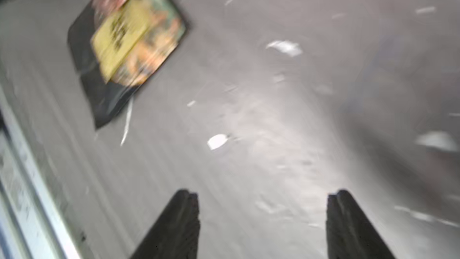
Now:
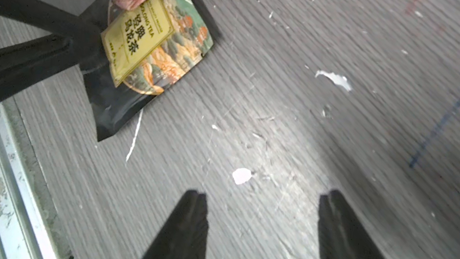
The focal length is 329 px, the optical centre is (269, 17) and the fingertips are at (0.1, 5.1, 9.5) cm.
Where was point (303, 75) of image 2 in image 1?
[259, 48]
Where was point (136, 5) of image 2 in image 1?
[117, 8]
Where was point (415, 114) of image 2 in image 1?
[350, 66]
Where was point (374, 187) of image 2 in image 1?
[324, 131]
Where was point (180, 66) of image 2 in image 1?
[158, 55]
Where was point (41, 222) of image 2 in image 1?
[55, 209]
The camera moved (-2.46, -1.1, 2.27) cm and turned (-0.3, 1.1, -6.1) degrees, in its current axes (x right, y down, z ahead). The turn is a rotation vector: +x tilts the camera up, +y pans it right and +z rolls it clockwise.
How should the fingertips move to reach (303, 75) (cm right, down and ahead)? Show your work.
In image 1: (259, 48)
Lens distortion: small
Corrected for the turn = (259, 48) rotated by (0.3, -1.1, 6.1) degrees = (250, 45)
Shift in x = 250 − 303 = -53 px
Pixels from centre = 250 − 269 = -19 px
Depth = (focal length × move right − pixels from centre × move ahead) / shift = (329 × (-2.46) − (-19) × 2.27) / (-53) = (-809.34 − (-43.13)) / (-53) = -766.21 / (-53) = 14.5 cm
Right of the camera ≈ 1.5 cm
Down from the camera ≈ 2.4 cm
Offset = (right, down, depth) − fingertips = (1.5, 2.4, 14.5) − (0.1, 5.1, 9.5) = (1.4, -2.7, 5.0) cm
Would the fingertips close on that exact spot? no
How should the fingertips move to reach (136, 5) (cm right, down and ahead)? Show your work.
In image 1: (117, 8)
Lens distortion: small
Corrected for the turn = (117, 8) rotated by (0.3, -1.1, 6.1) degrees = (111, -10)
Shift in x = 111 − 136 = -25 px
Pixels from centre = 111 − 269 = -158 px
Depth = (focal length × move right − pixels from centre × move ahead) / shift = (329 × (-2.46) − (-158) × 2.27) / (-25) = (-809.34 − (-358.66)) / (-25) = -450.68 / (-25) = 18.0 cm
Right of the camera = (x − centre x) × depth / focal length = (136 − 269) × 18.0 / 329 = -7.3 cm
Down from the camera = (y − centre y) × depth / focal length = (5 − 17) × 18.0 / 329 = -0.7 cm
Offset = (right, down, depth) − fingertips = (-7.3, -0.7, 18.0) − (0.1, 5.1, 9.5) = (-7.4, -5.8, 8.5) cm
Would the fingertips close on that exact spot? no
